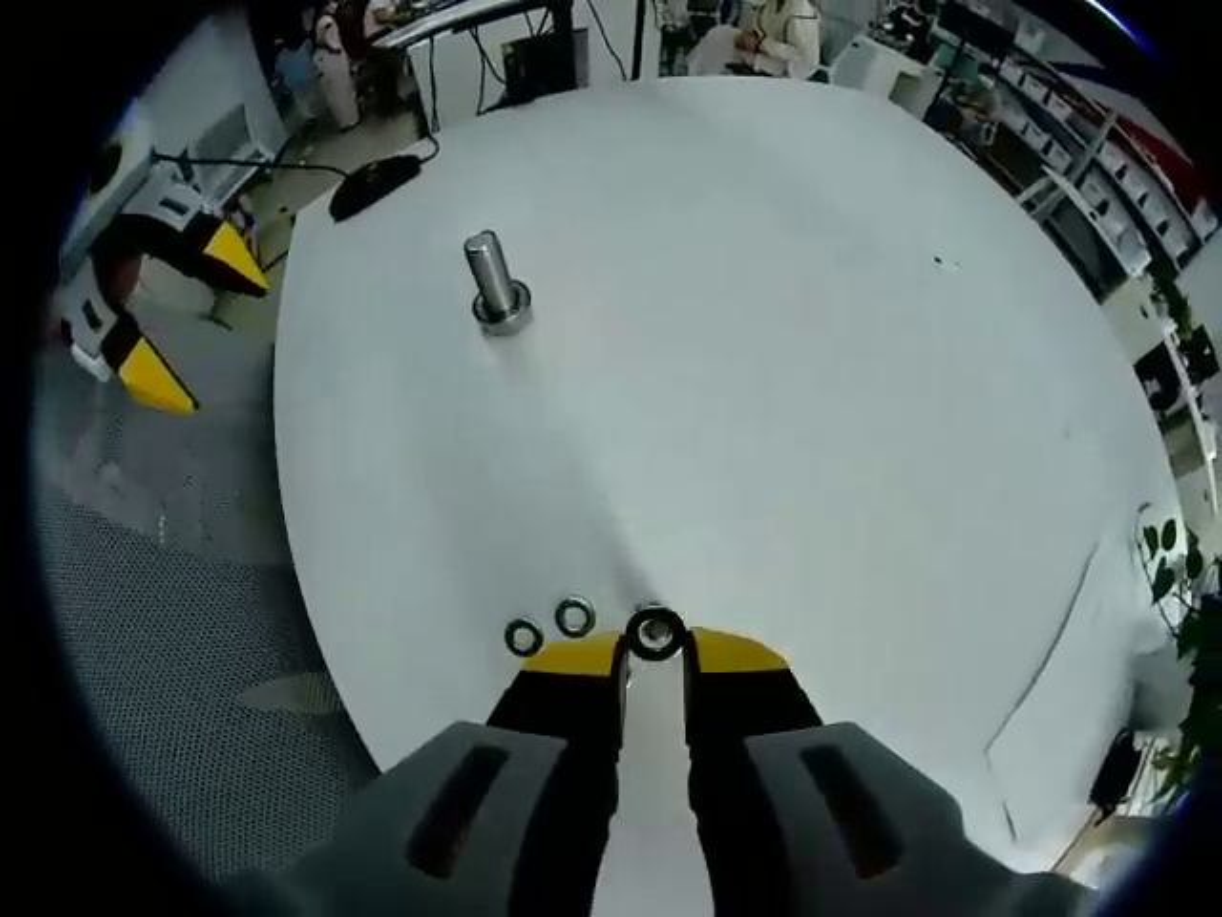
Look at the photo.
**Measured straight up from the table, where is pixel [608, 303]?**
0.0 centimeters.

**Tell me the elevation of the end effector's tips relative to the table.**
6.1 centimeters.

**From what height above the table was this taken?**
20.0 centimeters.

